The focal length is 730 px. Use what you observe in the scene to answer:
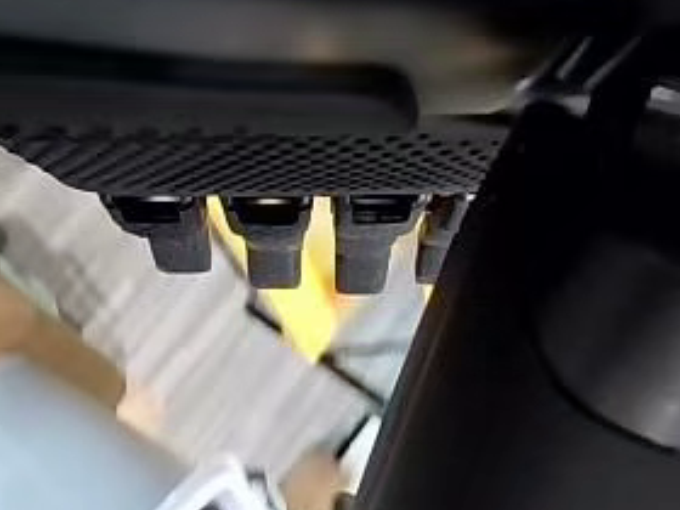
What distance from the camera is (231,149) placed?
9.7 centimetres

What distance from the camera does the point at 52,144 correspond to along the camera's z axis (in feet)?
0.28

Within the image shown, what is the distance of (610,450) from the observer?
0.05 meters

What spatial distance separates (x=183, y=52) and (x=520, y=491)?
40 millimetres

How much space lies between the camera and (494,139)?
0.09 meters

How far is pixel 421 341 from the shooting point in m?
0.06

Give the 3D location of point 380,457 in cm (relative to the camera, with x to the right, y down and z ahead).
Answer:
(0.4, 1.9, 6.7)

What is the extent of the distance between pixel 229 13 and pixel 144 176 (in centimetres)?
6.1

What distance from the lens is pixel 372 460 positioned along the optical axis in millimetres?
69

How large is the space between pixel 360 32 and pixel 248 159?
5.2cm

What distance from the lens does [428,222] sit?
0.17m

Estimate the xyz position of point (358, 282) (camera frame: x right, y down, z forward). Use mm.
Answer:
(5, 7, 193)

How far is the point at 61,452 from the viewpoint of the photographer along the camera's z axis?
27.68 inches

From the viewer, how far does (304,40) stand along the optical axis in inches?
2.05

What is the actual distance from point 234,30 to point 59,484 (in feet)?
2.37

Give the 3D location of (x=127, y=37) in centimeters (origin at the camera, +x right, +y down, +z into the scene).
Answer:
(-1.4, -1.5, 5.2)
